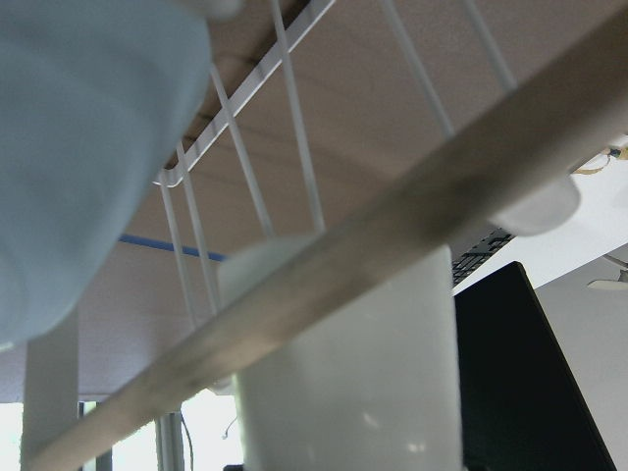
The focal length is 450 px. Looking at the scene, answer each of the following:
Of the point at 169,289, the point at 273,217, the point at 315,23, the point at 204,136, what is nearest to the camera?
the point at 315,23

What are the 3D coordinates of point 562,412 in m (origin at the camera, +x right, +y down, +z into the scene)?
(0.227, 0.164, 0.415)

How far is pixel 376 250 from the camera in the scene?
7.2 centimetres

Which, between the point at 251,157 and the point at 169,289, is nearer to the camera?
the point at 251,157

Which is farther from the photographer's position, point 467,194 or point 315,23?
point 315,23

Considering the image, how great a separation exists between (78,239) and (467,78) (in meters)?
0.271

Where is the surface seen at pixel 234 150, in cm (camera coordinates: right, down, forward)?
(-5.2, -5.4, 29.2)

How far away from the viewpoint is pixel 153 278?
401 millimetres

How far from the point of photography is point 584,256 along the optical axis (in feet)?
3.036

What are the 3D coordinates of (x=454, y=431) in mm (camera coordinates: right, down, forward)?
(35, 49, 114)

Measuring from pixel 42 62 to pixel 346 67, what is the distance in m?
0.212

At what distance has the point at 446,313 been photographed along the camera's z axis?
116mm

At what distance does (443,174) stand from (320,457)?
0.227ft

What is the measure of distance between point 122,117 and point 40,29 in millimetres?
17

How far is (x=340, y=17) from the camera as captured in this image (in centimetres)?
23.0

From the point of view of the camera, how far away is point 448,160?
63 millimetres

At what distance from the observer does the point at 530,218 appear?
4.33 inches

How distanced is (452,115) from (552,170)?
273 mm

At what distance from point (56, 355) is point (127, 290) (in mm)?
234

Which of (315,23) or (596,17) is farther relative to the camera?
(596,17)

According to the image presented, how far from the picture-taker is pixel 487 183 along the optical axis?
0.200ft

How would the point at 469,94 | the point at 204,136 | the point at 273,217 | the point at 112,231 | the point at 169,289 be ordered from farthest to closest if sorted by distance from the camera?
1. the point at 169,289
2. the point at 273,217
3. the point at 469,94
4. the point at 204,136
5. the point at 112,231

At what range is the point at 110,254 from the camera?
0.355 metres
